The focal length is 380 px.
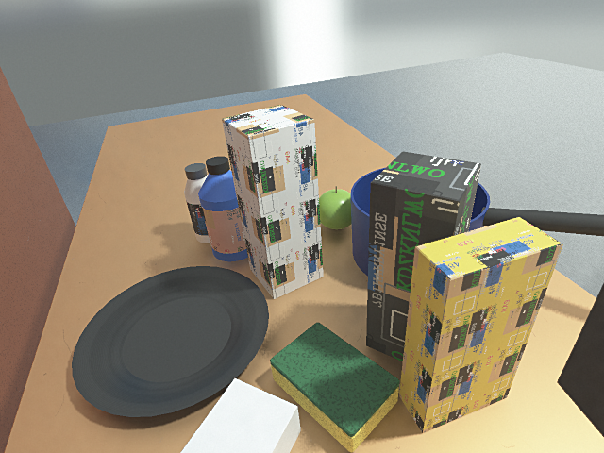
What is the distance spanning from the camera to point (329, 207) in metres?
0.569

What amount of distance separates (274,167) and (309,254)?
132mm

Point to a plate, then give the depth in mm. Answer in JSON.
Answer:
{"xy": [170, 341], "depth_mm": 435}

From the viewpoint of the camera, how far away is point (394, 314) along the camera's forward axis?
367mm

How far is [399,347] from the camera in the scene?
0.386 m

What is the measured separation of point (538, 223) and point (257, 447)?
35.8 cm

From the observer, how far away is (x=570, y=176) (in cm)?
237.0

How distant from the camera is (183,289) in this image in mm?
501

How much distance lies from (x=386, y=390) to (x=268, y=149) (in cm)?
24.9

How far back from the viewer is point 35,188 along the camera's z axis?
1047mm

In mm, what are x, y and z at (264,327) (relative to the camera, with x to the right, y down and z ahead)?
(-41, 111, 422)

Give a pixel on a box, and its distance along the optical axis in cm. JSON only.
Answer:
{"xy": [277, 195], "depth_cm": 41.6}

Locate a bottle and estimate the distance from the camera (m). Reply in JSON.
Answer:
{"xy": [222, 211], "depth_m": 0.510}

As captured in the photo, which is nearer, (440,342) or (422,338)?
(440,342)

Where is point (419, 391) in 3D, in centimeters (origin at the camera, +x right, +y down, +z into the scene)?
(9.7, 13.6, 31.8)

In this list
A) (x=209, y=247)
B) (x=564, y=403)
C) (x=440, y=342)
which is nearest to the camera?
(x=440, y=342)

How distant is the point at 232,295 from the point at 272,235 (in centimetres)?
10.3

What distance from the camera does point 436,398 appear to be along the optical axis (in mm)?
309

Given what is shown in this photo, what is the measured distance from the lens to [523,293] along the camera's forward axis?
273 millimetres

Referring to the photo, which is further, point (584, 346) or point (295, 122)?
point (295, 122)
